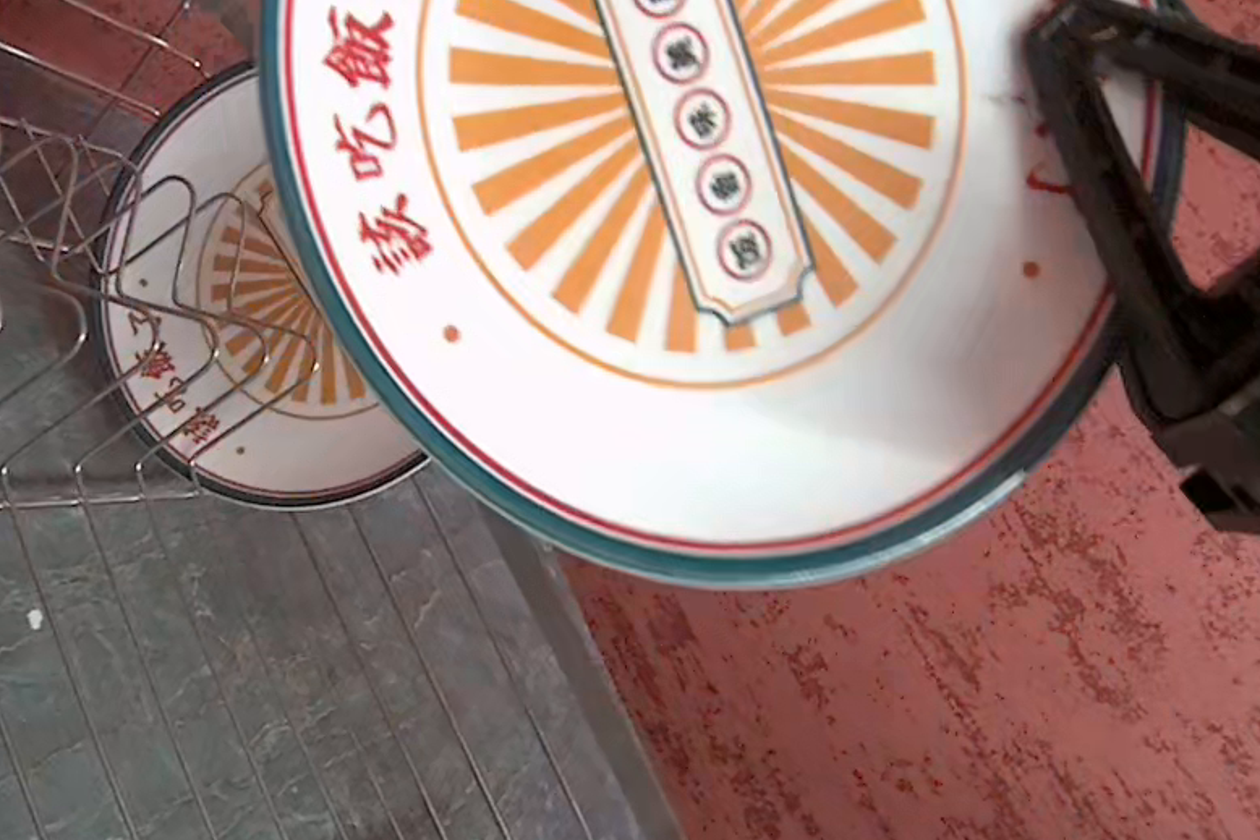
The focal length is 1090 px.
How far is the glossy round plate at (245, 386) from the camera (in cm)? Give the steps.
Physical size ≈ 16.1 cm
Edge pixels: (148, 141), (308, 507)
Size in the image = √((308 - 148)² + (507 - 141)²) = 399 px
Distance from the camera = focal length · physical size / size in the image = 1090 · 16.1 / 399 = 44.0 cm
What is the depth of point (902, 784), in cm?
72.4
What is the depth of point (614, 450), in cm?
21.8
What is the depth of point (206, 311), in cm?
44.8
